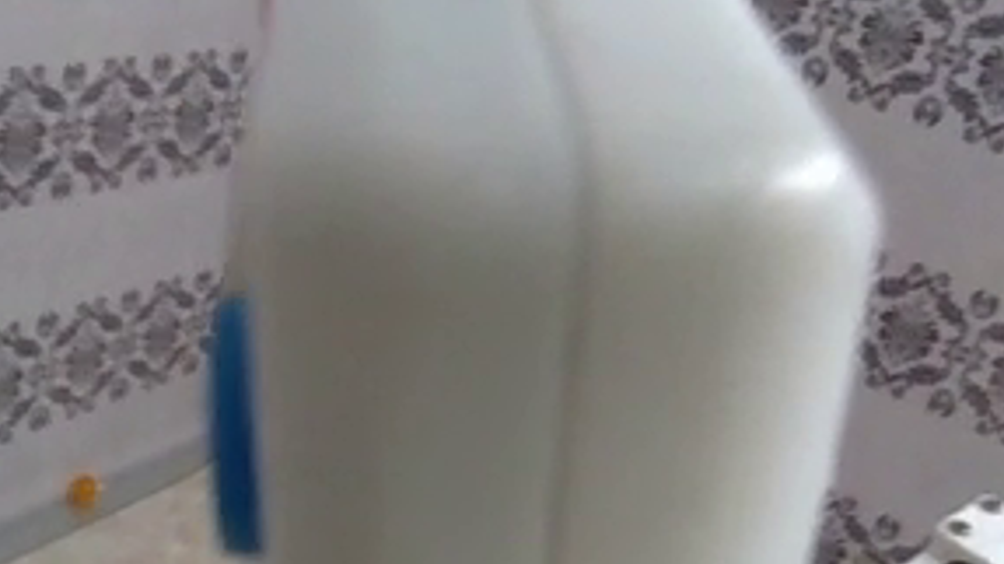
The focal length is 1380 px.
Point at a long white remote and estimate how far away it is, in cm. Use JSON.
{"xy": [557, 218], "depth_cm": 3.9}
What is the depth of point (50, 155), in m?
0.67
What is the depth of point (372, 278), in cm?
4.0
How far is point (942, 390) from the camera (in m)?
0.69
